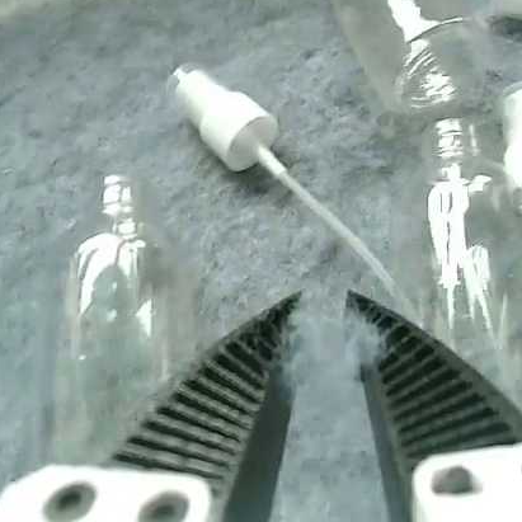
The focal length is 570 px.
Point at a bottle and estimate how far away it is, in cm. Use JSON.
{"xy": [127, 334], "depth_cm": 18.5}
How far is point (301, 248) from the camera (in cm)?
19.3
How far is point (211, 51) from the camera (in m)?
0.238
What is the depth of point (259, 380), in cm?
10.4
